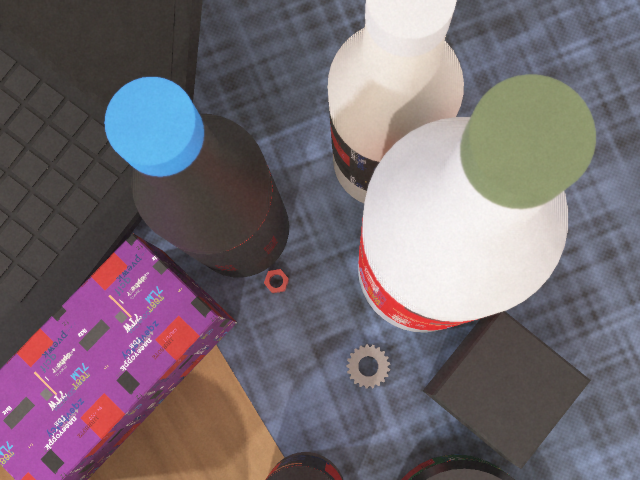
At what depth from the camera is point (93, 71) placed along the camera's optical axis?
1.568ft

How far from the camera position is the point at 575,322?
492 mm

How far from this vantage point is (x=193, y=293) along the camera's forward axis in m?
0.427

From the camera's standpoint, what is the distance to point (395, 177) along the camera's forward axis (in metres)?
0.297

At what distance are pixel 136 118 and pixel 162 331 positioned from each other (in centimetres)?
17.2

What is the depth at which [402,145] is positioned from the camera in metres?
0.311

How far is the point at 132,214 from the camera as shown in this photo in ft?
1.628

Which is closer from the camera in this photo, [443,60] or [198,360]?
[443,60]

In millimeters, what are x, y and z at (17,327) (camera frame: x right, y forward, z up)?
(-175, 489, -51)

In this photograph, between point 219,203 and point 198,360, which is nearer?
point 219,203

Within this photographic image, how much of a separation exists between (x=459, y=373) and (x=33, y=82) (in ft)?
0.996

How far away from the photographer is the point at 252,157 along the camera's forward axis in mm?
357

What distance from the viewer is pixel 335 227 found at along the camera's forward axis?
50.4cm

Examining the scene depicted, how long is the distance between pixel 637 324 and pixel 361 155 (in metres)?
0.212

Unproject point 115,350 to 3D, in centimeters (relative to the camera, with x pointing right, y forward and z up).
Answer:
(-10.3, 42.4, -5.6)

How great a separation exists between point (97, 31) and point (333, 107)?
0.151 meters

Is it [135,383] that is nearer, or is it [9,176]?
[135,383]
